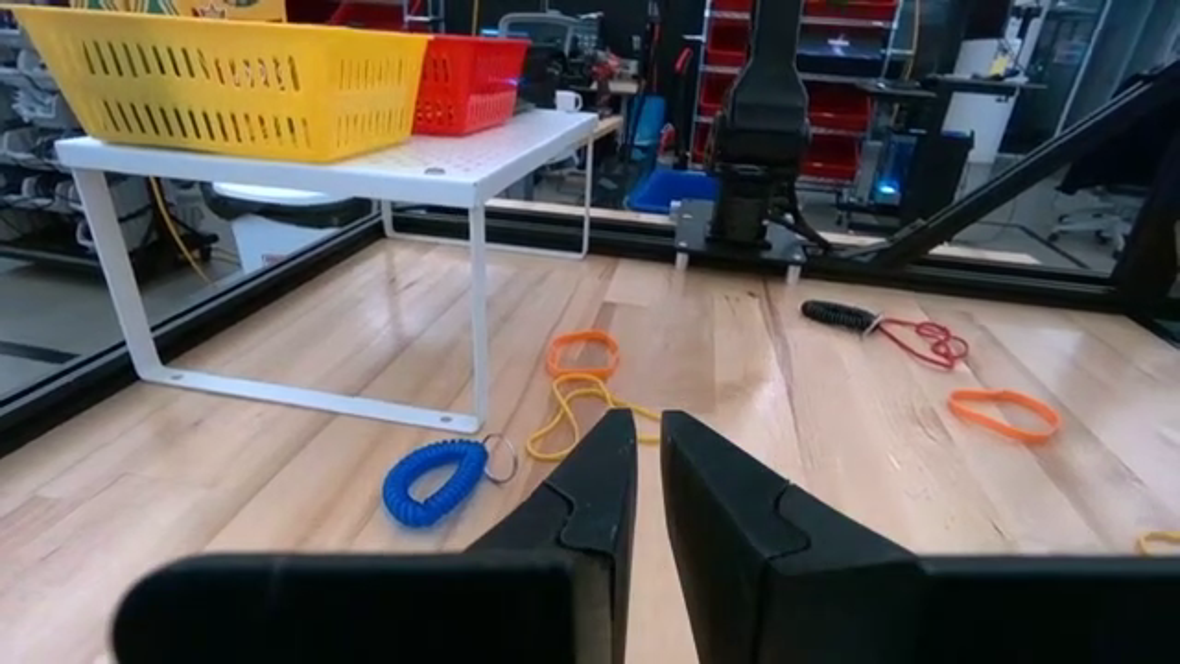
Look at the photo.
**Question:** Given a 110 millimeters finger opening, is the blue coil narrow enough? Answer yes or no.
**Answer:** yes

**Question:** Using the blue coil as the origin, is the yellow basket at (297, 93) up or down along the image's vertical axis?
**Answer:** up

**Question:** Which side of the image should the yellow basket at (297, 93) move toward to become horizontally centred?
**Answer:** right

